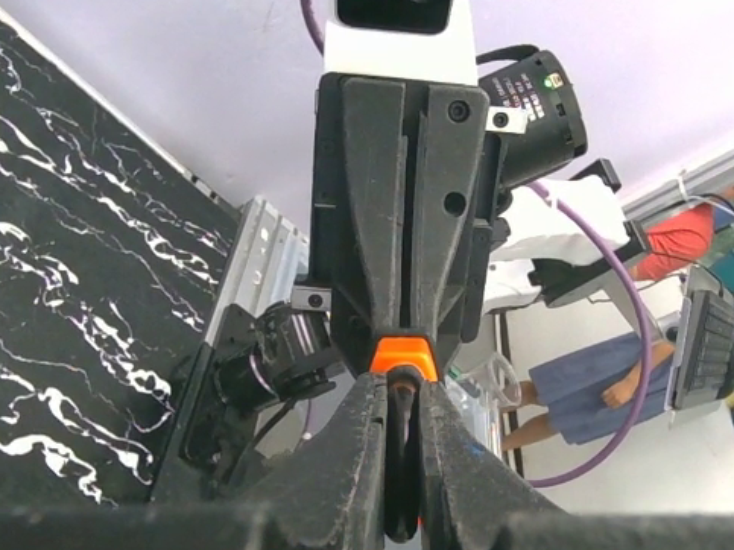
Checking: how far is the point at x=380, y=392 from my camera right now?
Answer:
13 cm
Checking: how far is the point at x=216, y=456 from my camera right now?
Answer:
61 cm
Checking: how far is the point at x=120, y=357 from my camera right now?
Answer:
59 cm
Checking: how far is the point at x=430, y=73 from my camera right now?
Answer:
25 cm
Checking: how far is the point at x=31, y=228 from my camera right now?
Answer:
58 cm
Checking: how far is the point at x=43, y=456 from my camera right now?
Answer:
49 cm
